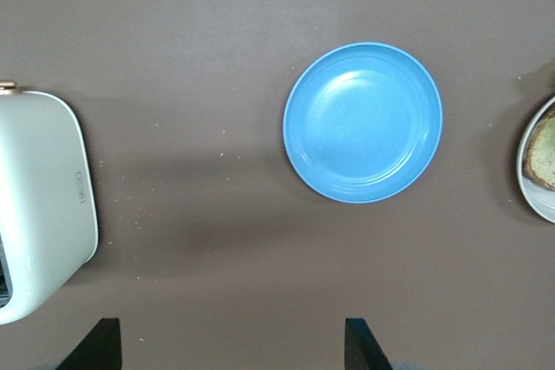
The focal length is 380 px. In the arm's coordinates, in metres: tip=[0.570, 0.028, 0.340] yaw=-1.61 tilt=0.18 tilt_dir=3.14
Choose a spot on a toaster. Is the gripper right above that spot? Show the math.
Toaster: pixel (21, 221)
Where the gripper would land: (247, 157)
Offset right in the picture ≈ -0.208 m
Offset up in the picture ≈ -0.020 m
Picture right, in the arm's axes = (cos(yaw), sin(yaw)) = (cos(-1.61), sin(-1.61)) = (-0.039, -0.999)
Picture up, in the arm's axes = (-sin(yaw), cos(yaw)) = (0.999, -0.039)
Move = offset right · picture right + offset up · picture up = -0.208 · (-0.039, -0.999) + (-0.020) · (0.999, -0.039) = (-0.012, 0.209) m
Goal = tip + move = (0.570, 0.028) + (-0.012, 0.209) = (0.558, 0.237) m
Length of the move = √((-0.012)² + 0.209²) = 0.209 m
Lined up (within 0.02 m)? 0.209 ≥ 0.02, so no
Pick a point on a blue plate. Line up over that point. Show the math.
Blue plate: pixel (363, 119)
Where the gripper would land: (247, 157)
Offset right in the picture ≈ 0.149 m
Offset up in the picture ≈ 0.048 m
Picture right, in the arm's axes = (cos(yaw), sin(yaw)) = (cos(-1.61), sin(-1.61)) = (-0.039, -0.999)
Picture up, in the arm's axes = (-sin(yaw), cos(yaw)) = (0.999, -0.039)
Move = offset right · picture right + offset up · picture up = 0.149 · (-0.039, -0.999) + 0.048 · (0.999, -0.039) = (0.042, -0.151) m
Goal = tip + move = (0.570, 0.028) + (0.042, -0.151) = (0.612, -0.123) m
Length of the move = √(0.042² + (-0.151)²) = 0.157 m
Lined up before the move (within 0.02 m)? 0.157 ≥ 0.02, so no
